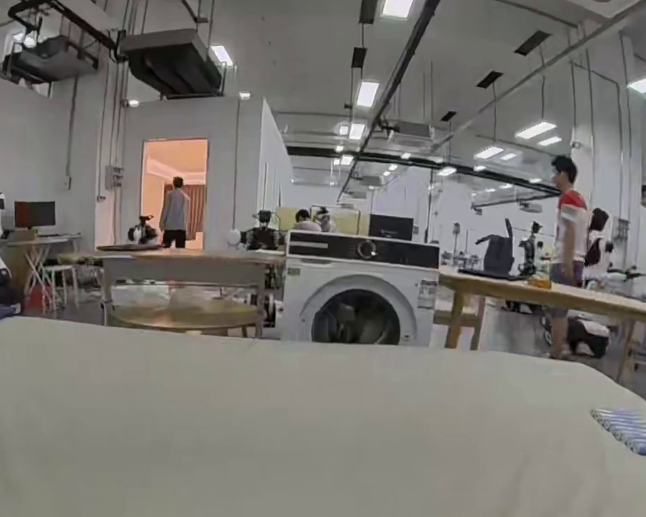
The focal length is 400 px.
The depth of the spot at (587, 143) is 588.3 cm.
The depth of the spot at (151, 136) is 631.4 cm.
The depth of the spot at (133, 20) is 543.0 cm.
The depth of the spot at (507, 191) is 815.5 cm.
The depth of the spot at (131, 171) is 630.1 cm.
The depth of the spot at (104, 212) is 584.3 cm.
